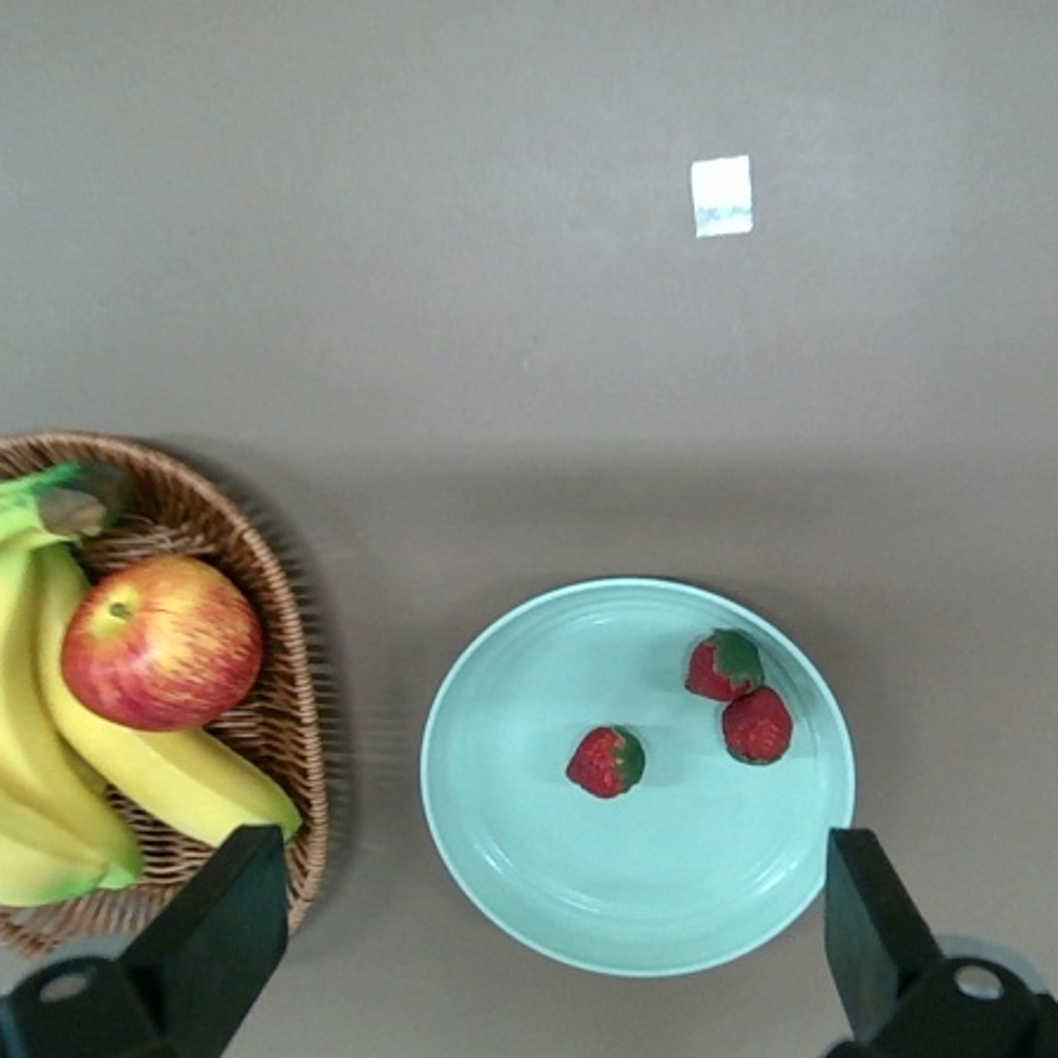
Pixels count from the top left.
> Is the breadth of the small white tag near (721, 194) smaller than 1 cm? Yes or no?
No
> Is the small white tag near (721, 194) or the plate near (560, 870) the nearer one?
It looks like the small white tag is nearer.
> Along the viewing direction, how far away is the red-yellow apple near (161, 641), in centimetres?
It's about 37.2 cm away.
